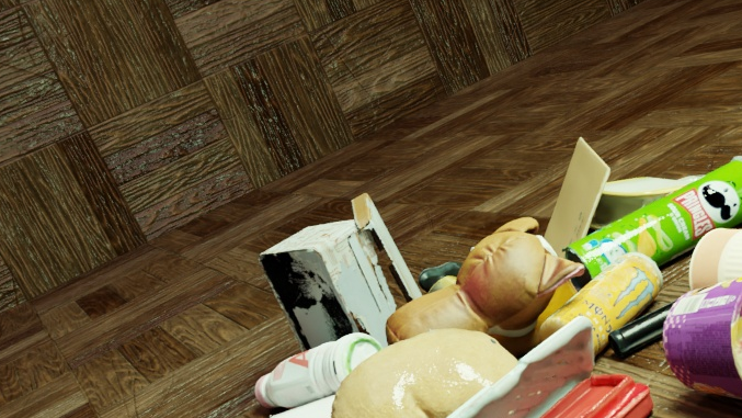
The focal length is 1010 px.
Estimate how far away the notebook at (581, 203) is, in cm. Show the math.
Edges: (596, 153), (559, 255)
Actual size ≈ 13.6 cm
Size in pixels = √((596 − 559)² + (255 − 153)²) = 109 px
Depth = focal length × actual size / size in pixels = 1010 × 13.6 / 109 = 126.0 cm
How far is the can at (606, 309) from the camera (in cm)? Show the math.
Edges: (539, 341), (644, 254)
Actual size ≈ 13.5 cm
Size in pixels = √((644 − 539)² + (341 − 254)²) = 136 px
Depth = focal length × actual size / size in pixels = 1010 × 13.5 / 136 = 100.3 cm
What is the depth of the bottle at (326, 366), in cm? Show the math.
Edges: (254, 395), (383, 345)
Actual size ≈ 15.3 cm
Size in pixels = √((383 − 254)² + (395 − 345)²) = 138 px
Depth = focal length × actual size / size in pixels = 1010 × 15.3 / 138 = 112.0 cm
